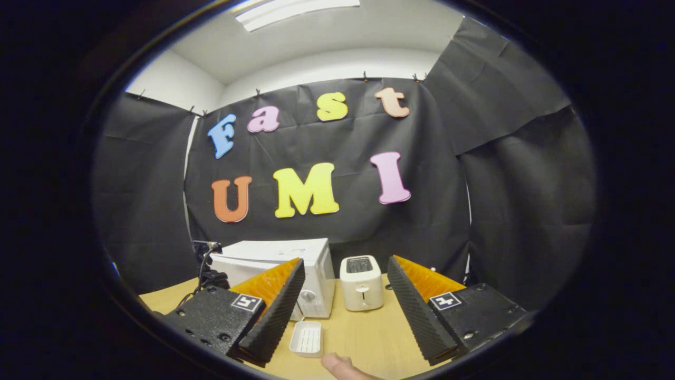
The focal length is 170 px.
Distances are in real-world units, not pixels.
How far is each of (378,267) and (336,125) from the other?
0.89 meters

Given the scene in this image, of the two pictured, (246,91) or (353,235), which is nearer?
(353,235)

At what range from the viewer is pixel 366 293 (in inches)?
16.86

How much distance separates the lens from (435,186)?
2.819ft

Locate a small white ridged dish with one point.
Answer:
(307, 337)

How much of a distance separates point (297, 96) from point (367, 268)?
48.62 inches

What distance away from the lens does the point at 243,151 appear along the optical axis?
3.090 feet

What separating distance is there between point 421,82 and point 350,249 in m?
1.48

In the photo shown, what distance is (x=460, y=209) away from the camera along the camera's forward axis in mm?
816

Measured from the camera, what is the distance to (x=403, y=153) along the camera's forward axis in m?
0.90

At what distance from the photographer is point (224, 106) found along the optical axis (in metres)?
0.97

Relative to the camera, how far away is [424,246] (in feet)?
2.75

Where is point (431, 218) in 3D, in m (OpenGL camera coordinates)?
(0.516, -0.160, -0.849)

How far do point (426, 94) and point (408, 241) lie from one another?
115.6 centimetres

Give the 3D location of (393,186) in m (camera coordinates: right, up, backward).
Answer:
(0.294, 0.048, -0.888)

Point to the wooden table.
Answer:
(368, 332)

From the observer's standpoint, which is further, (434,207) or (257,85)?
(257,85)

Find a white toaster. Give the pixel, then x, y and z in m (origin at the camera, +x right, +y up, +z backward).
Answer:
(361, 283), at (0.063, -0.295, -0.428)

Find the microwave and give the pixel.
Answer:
(316, 254)

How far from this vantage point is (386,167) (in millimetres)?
903
